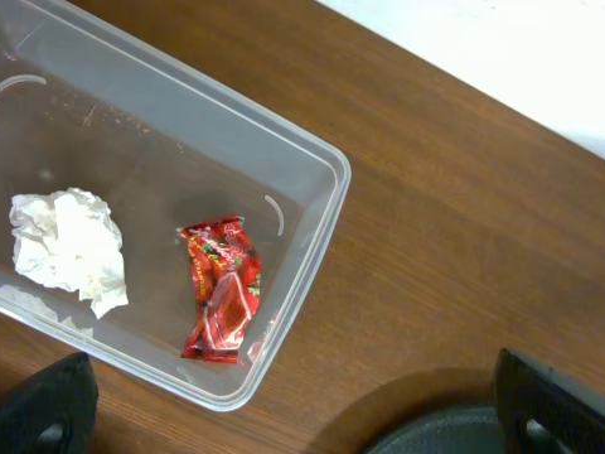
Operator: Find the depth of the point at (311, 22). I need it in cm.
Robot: Close to 44 centimeters.
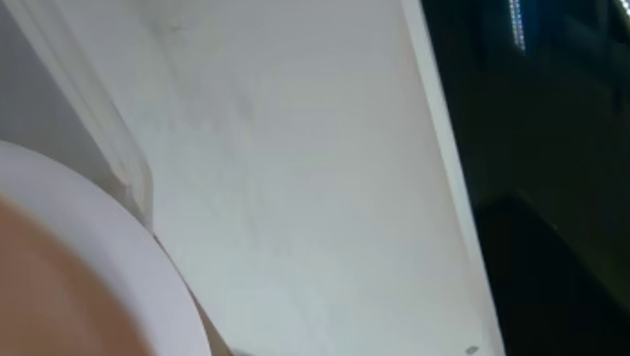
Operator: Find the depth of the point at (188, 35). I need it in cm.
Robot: Close to 60 centimeters.
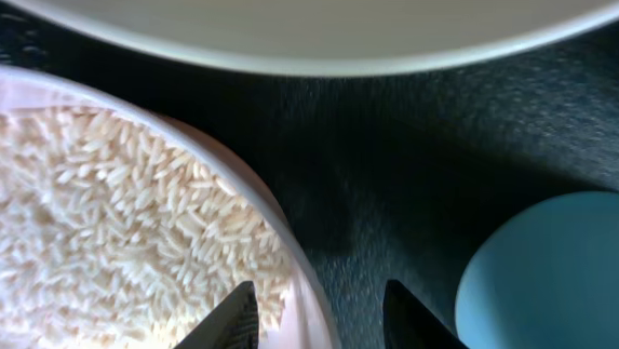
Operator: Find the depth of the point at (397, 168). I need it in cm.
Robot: Close to 10 centimeters.
